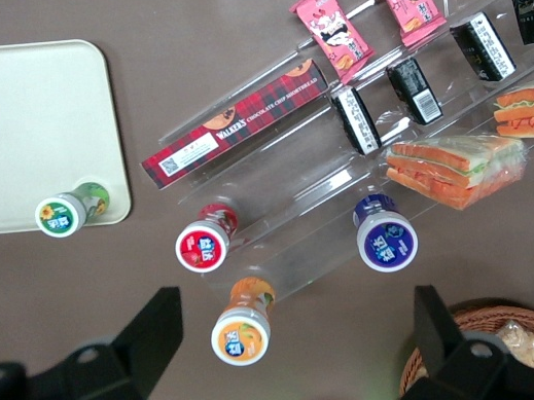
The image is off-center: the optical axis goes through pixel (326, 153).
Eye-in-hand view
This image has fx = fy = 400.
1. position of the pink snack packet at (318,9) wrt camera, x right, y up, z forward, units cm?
[-1.0, 17.6, 48.2]
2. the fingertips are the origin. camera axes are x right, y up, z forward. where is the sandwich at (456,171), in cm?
[11.9, 3.9, 18.0]
